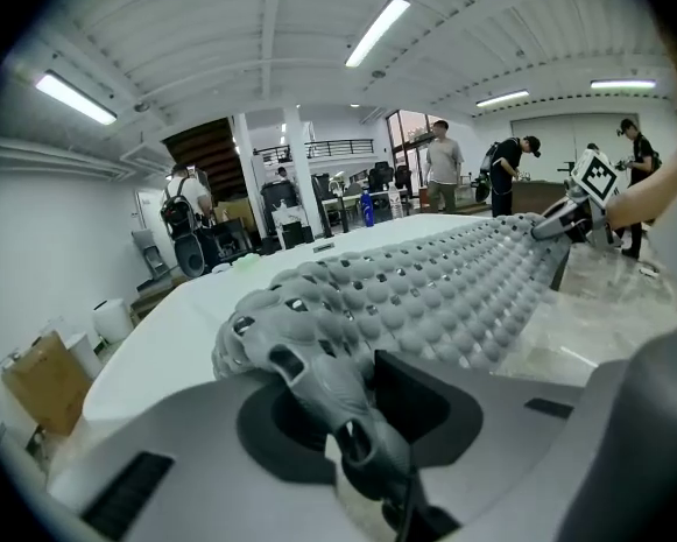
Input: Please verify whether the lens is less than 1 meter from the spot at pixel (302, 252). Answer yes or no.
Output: Yes.
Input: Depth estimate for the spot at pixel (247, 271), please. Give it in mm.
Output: Roughly 751 millimeters.
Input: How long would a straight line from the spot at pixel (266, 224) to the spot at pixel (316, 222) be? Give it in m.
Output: Roughly 0.895 meters.
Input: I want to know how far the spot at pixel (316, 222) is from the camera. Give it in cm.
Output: Roughly 291.1 centimeters.
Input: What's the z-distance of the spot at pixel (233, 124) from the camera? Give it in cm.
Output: Roughly 237.3 centimeters.
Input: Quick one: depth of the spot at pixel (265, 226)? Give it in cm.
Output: Roughly 291.9 centimeters.
